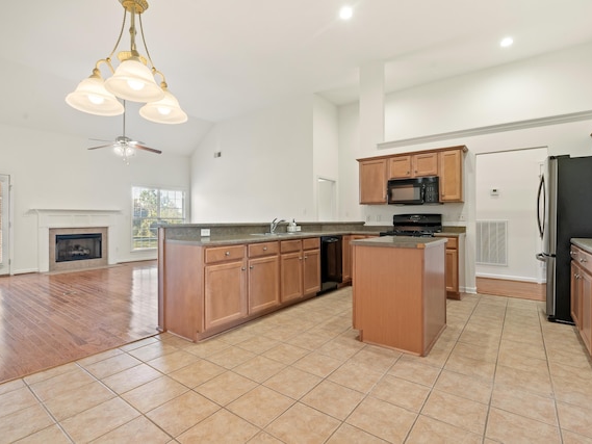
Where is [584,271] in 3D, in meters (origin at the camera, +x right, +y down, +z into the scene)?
(2.44, 0.42, 2.59)

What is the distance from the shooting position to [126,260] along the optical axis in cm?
805

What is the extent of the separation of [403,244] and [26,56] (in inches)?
254

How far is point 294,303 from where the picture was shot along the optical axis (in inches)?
156

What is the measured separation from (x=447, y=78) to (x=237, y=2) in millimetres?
3977

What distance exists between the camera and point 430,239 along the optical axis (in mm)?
2806

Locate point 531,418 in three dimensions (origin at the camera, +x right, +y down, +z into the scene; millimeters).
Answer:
(1303, 1089, 1698)

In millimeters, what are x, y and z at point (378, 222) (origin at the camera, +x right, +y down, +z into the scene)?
(1455, -1, 5427)

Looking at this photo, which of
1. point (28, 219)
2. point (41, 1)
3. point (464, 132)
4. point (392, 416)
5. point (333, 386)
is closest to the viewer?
point (392, 416)

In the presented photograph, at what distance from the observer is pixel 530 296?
4.25m

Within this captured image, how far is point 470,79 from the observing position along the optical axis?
5.43 metres

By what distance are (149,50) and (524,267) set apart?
715 centimetres

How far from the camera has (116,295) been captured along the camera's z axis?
4.53m

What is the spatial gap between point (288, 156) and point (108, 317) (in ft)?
15.3

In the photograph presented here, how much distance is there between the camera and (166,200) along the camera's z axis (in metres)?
9.07

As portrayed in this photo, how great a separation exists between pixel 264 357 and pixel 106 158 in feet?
24.1

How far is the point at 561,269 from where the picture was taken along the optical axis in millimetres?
3165

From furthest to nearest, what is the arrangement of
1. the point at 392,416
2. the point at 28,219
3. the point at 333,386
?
the point at 28,219, the point at 333,386, the point at 392,416

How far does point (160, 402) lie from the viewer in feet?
6.14

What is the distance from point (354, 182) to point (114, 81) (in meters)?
5.08

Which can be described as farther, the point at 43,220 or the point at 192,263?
the point at 43,220

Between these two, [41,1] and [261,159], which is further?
[261,159]

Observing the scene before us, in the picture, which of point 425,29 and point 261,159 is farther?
point 261,159
